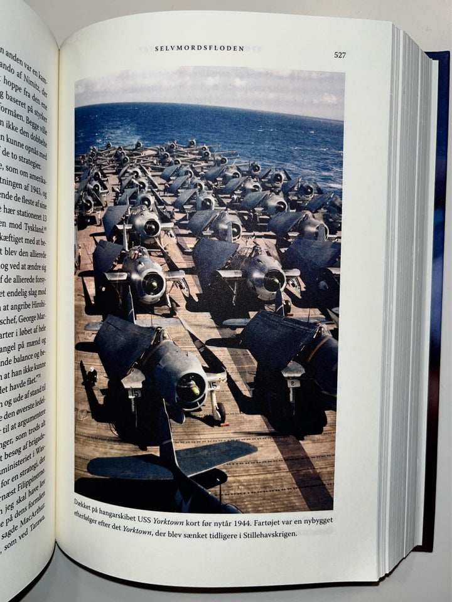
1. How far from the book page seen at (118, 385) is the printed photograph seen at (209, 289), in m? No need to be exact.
0.05
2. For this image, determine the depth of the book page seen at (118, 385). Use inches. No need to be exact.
12
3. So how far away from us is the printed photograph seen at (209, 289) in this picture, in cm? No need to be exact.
30
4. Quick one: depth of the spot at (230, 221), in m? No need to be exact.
0.29
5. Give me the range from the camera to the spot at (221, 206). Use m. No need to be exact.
0.30
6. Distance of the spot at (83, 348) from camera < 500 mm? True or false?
True
